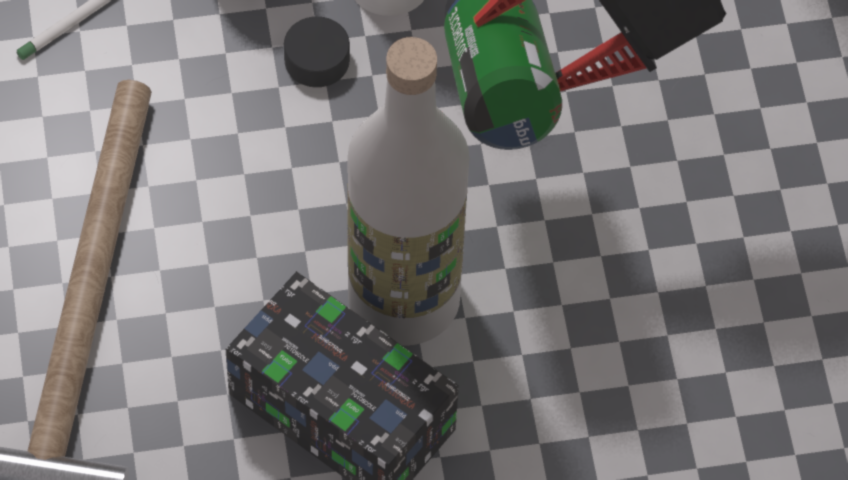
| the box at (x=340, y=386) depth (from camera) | 6.6 feet. |
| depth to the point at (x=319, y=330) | 6.7 feet. |
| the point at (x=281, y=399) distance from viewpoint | 6.7 feet. |
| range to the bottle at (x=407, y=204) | 6.4 feet. |
